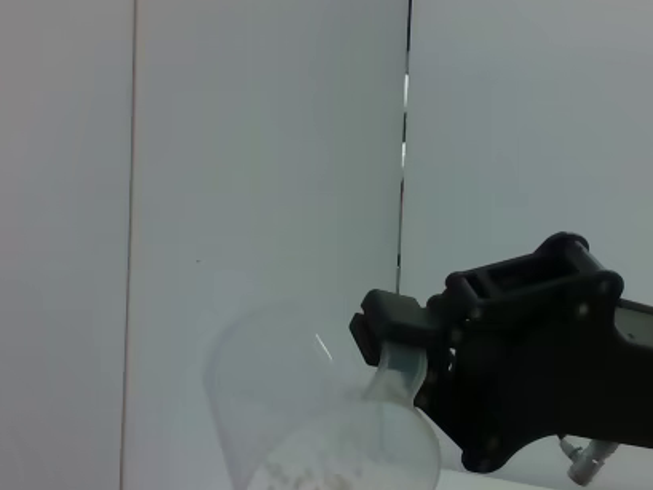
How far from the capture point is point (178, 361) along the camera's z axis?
0.736m

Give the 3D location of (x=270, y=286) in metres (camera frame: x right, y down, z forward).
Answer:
(-0.048, 0.036, 0.837)

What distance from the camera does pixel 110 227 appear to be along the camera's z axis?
2.193 feet

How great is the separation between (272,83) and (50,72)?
24.9 centimetres

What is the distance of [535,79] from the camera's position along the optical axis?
95.9cm

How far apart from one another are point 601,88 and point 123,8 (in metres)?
0.467

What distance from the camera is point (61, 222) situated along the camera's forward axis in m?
0.630

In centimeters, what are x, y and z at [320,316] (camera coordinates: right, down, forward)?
(-0.6, 6.7, 90.6)

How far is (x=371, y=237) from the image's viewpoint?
0.985 meters

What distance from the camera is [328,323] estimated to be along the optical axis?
916 millimetres

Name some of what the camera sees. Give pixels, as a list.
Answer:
- grain cup [299, 430]

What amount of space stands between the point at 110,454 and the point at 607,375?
0.414 meters

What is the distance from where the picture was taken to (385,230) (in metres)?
1.012

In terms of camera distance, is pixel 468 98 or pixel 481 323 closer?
pixel 481 323

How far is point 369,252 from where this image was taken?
98.4 cm

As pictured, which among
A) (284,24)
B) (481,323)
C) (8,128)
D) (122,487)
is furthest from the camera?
(284,24)

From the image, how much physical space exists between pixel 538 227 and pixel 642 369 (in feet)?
1.964

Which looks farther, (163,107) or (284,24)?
(284,24)
